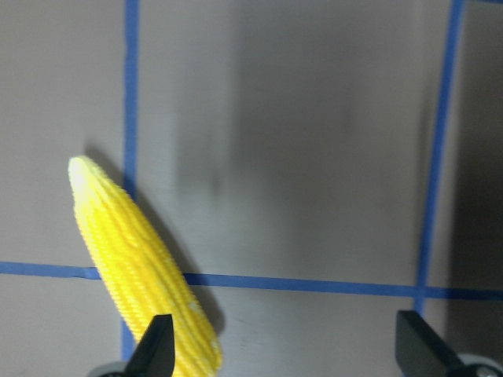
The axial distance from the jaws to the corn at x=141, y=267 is 9.4cm.
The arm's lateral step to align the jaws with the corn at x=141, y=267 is 9.2cm to the left.
